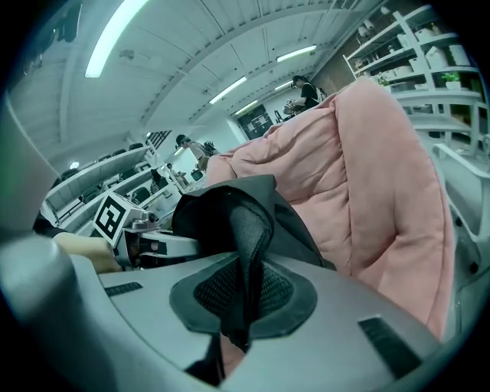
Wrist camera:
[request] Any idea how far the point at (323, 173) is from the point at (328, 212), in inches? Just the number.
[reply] 4.0
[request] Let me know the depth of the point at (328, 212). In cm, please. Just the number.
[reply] 25.7
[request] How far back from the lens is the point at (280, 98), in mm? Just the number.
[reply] 4220
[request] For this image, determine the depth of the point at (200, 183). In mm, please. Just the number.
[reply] 2741
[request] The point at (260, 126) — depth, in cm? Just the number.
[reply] 483.5
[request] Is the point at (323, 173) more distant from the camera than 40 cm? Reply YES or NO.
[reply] NO
